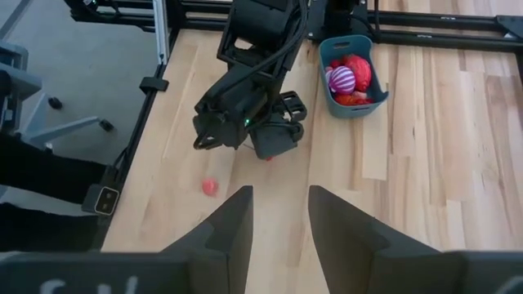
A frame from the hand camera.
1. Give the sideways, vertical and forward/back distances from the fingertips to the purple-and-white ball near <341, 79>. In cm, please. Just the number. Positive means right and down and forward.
(+14, -1, +40)
